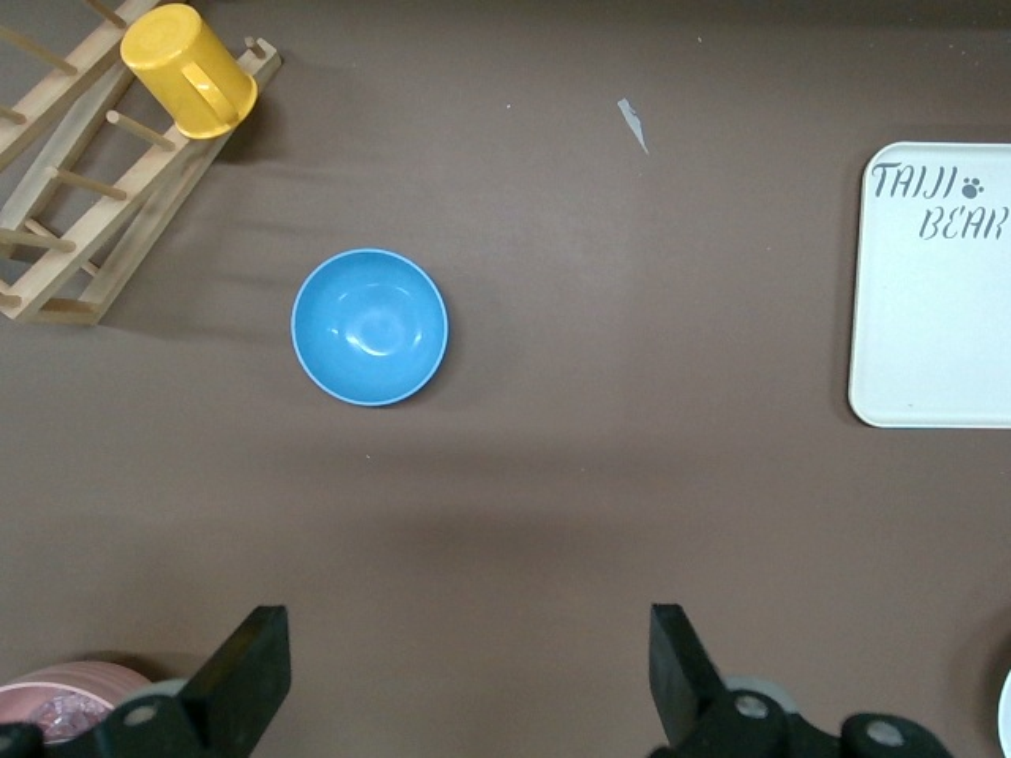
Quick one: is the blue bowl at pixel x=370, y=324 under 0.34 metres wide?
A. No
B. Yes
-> B
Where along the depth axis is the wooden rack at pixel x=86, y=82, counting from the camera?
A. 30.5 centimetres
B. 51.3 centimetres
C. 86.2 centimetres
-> B
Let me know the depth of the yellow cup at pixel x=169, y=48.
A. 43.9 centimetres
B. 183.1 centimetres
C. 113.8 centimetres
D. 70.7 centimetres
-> A
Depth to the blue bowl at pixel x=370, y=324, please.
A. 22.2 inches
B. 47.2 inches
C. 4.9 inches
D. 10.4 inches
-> A
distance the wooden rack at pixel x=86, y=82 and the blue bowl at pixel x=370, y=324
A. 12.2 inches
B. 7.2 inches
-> A
